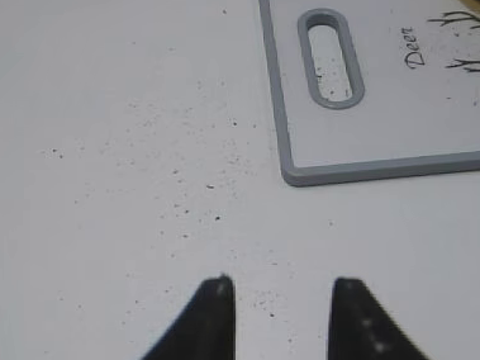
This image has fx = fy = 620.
the cutting board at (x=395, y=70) horizontal side vs hand: Right.
approach-axis distance from the gripper tips to the cutting board: 35.2 cm.
